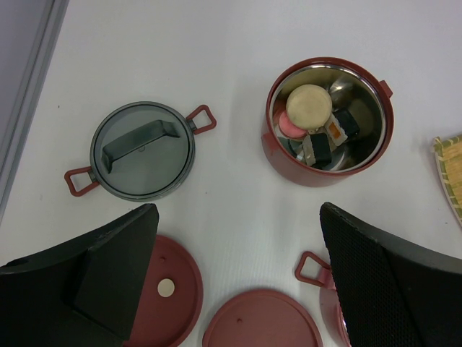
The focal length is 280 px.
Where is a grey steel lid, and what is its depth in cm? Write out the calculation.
Pixel: (143, 150)
Endpoints: (91, 150), (194, 152)
Apparent size = √((194 − 91)² + (152 − 150)²) = 103 px
Actual size ≈ 14.3 cm
Distance = focal length × actual size ÷ apparent size = 280 × 14.3 ÷ 103 = 38.9 cm
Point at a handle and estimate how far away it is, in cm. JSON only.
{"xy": [82, 170], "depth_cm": 38.5}
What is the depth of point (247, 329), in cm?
34.3
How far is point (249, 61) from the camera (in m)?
0.44
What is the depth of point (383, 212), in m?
0.38
